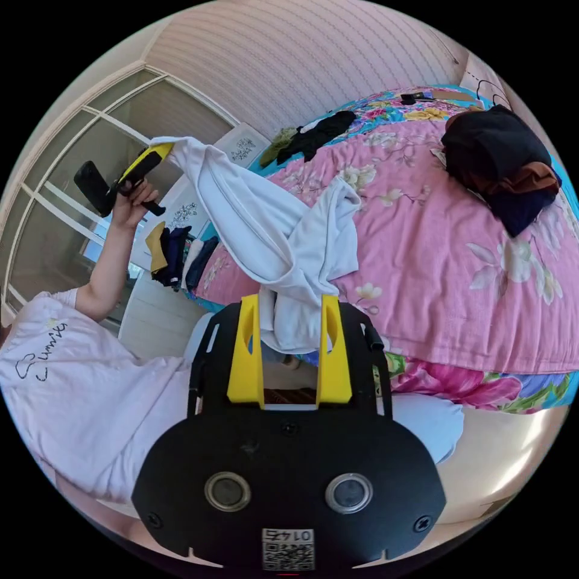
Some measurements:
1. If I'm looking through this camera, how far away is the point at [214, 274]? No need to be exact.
85 cm
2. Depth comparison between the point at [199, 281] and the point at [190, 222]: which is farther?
the point at [190, 222]
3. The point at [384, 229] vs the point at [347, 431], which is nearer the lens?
the point at [347, 431]
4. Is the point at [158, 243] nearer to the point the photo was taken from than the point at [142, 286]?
yes
